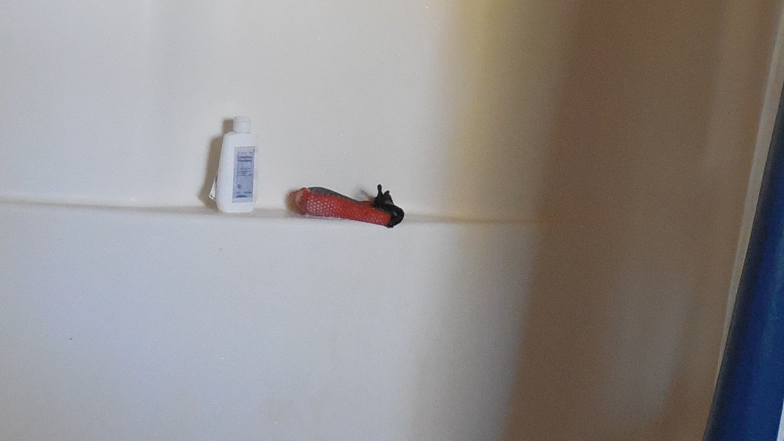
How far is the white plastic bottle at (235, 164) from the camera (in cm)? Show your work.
Endpoints: (237, 117), (233, 211)
Actual size ~ 13.1 cm
Size in pixels = sqrt((237 - 233)**2 + (211 - 117)**2) = 94 px
Focal length ~ 1540 px
Depth = focal length * actual size / size in pixels = 1540 * 13.1 / 94 = 214.6 cm
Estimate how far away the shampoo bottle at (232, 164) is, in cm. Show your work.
Endpoints: (237, 116), (233, 212)
Actual size ~ 13.2 cm
Size in pixels = sqrt((237 - 233)**2 + (212 - 116)**2) = 96 px
Depth = focal length * actual size / size in pixels = 1540 * 13.2 / 96 = 211.8 cm
